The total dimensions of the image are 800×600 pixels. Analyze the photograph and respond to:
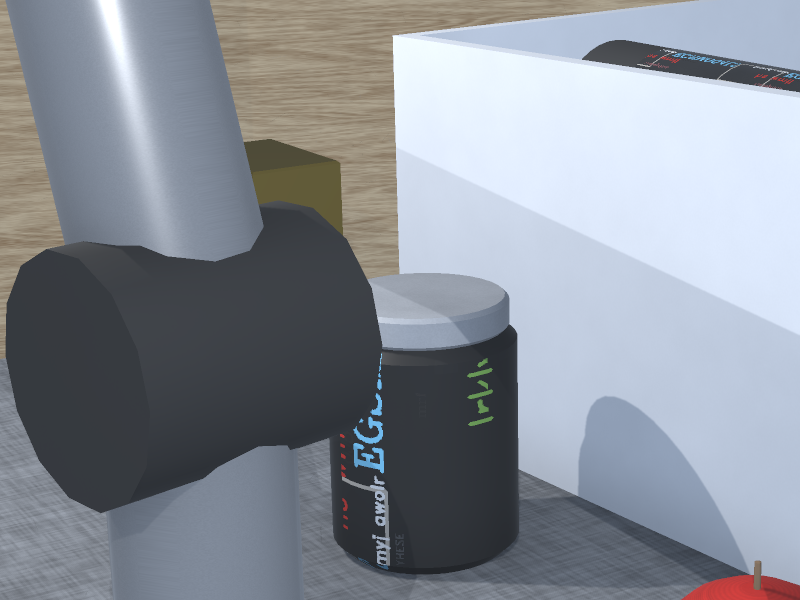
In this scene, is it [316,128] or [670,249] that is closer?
[670,249]

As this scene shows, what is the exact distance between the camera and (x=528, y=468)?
2.981ft

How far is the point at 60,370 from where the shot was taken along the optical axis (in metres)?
0.502

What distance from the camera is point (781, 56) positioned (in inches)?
43.44

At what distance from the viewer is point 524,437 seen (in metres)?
0.907

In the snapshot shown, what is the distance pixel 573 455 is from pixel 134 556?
1.295 feet

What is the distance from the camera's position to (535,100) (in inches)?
33.43

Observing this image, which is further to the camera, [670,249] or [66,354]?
[670,249]

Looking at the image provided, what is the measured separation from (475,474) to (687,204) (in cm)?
15.4

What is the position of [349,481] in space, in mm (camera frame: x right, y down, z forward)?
(-23, 83, 792)

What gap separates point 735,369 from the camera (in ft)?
2.518

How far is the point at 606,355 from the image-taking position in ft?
2.754

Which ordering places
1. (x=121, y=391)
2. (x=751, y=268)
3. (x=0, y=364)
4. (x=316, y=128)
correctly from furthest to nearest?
(x=316, y=128) → (x=0, y=364) → (x=751, y=268) → (x=121, y=391)

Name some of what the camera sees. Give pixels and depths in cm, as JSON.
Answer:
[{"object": "jar", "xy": [433, 431], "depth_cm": 76.8}]

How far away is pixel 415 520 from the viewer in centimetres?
77.9

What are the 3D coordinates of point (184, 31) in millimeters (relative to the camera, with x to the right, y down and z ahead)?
(-62, -78, 501)

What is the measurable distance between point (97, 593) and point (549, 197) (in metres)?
0.289

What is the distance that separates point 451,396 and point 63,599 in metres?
0.198
